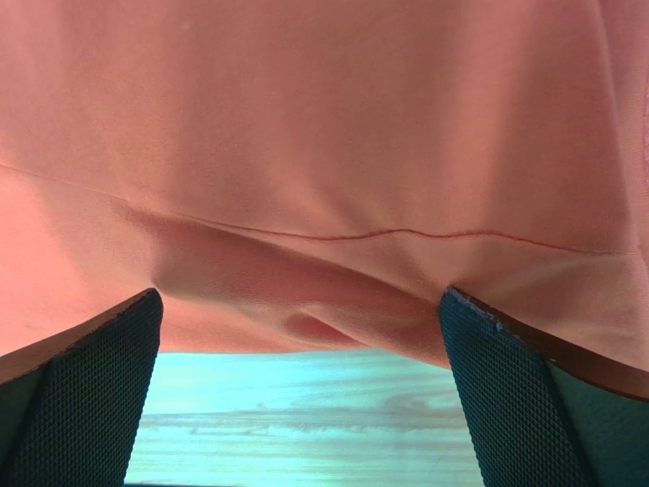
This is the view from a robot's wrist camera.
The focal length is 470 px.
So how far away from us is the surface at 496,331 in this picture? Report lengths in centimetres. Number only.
10.8
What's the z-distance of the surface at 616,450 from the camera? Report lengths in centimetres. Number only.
6.7
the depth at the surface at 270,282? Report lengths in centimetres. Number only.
15.2
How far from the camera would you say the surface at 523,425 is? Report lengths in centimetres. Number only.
9.5
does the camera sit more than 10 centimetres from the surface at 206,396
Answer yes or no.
yes
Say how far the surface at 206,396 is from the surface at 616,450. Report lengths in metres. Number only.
0.168
